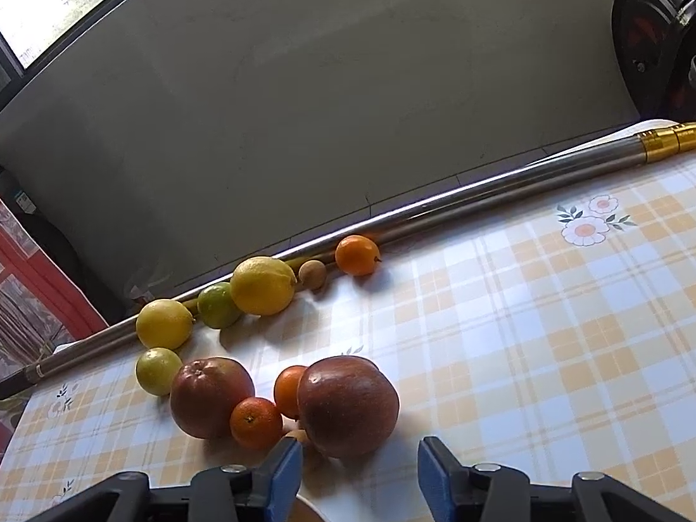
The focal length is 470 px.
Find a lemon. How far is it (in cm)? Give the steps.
Pixel: (262, 286)
Edge pixels: (230, 286), (294, 286)
Apparent span = 294 - 230 = 64 px
True span ≈ 6.0 cm
Distance from the camera = focal length × true span / apparent span = 470 × 6.0 / 64 = 44.1 cm
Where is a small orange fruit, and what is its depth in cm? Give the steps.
Pixel: (283, 380)
Edge pixels: (284, 415), (291, 366)
Apparent span = √((291 - 284)² + (415 - 366)²) = 49 px
True span ≈ 3.5 cm
Distance from the camera = focal length × true span / apparent span = 470 × 3.5 / 49 = 33.6 cm
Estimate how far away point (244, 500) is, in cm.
9.5
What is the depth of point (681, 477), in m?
0.20
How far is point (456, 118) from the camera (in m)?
1.31
